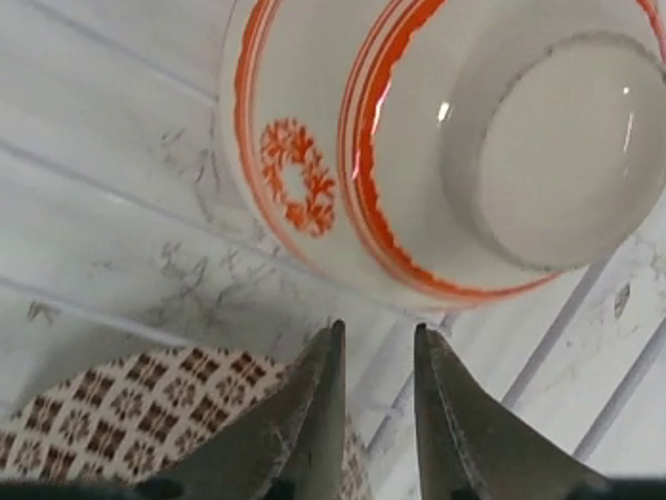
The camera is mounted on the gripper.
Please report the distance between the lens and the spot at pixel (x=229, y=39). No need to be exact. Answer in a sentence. It's roughly 0.17 metres from the lens.
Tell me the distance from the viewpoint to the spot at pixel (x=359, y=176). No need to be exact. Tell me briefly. Around 0.14 metres.
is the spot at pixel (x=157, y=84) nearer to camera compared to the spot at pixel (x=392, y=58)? no
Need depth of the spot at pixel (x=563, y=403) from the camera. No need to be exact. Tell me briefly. Depth: 0.28 metres.
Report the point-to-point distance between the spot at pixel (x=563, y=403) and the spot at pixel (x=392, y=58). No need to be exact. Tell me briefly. approx 0.19 metres
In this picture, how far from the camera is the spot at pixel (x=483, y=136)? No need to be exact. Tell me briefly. 0.13 metres or so.
